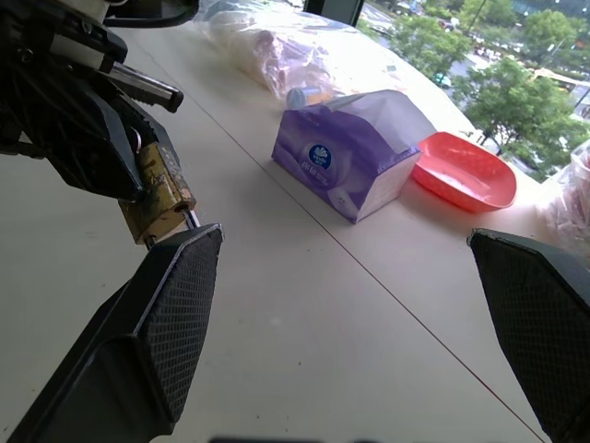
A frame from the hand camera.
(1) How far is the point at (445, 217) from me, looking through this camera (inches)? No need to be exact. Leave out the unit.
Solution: 16
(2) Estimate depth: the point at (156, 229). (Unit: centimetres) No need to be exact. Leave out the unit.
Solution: 13
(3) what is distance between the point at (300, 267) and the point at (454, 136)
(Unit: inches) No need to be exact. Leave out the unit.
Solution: 13
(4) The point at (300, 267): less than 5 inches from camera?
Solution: no
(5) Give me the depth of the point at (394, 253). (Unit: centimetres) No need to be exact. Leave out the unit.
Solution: 35
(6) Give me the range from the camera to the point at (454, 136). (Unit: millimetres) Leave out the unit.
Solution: 496
